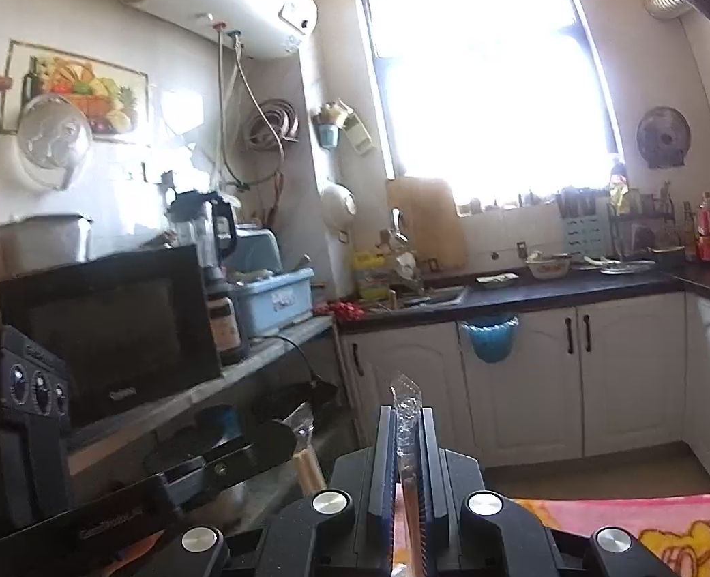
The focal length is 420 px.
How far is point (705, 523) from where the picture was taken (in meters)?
0.335

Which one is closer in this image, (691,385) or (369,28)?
(691,385)

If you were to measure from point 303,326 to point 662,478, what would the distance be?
53.68 inches

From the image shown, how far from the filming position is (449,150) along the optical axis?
76.13 inches

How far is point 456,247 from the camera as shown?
1.875 m

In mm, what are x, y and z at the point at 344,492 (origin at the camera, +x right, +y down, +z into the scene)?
(-3, 42, 80)

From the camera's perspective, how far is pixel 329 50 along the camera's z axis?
78.15 inches

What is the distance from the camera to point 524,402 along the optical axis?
1.333 m

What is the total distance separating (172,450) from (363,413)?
0.821 m

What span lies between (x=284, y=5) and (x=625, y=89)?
1561 millimetres

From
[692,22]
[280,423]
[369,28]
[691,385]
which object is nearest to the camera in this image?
[280,423]

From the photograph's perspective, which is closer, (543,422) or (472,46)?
(543,422)

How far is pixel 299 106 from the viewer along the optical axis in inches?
68.39

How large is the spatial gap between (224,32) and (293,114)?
1.586 ft

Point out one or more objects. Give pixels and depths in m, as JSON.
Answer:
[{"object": "microwave", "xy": [116, 327], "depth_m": 0.614}]

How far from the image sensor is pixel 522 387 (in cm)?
132.6

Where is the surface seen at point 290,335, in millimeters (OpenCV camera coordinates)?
(-194, 137, 1235)

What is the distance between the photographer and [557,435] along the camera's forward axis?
1.313m
